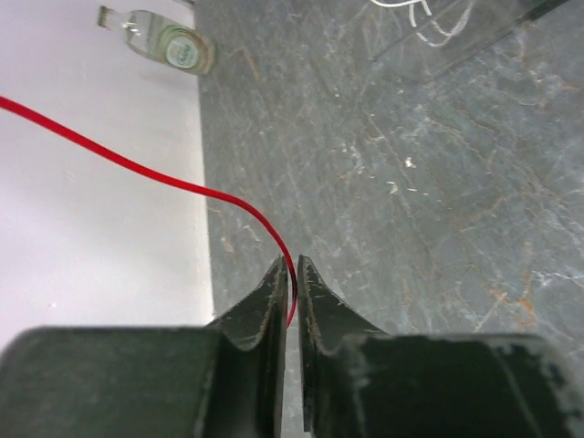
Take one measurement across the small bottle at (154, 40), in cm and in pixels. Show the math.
Physical span ~ 6.4 cm
Edge pixels: (147, 58), (164, 17)
Span in the image = sqrt((164 - 147)**2 + (58 - 17)**2) = 44 px
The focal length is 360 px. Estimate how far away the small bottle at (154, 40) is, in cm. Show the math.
Depth = focal length * physical span / span in the image = 360 * 6.4 / 44 = 52.4 cm
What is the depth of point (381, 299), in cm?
30.6
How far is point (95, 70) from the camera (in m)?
0.554
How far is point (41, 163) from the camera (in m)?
0.468
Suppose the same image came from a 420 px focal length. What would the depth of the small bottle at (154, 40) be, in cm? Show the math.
Depth = focal length * physical span / span in the image = 420 * 6.4 / 44 = 61.1 cm
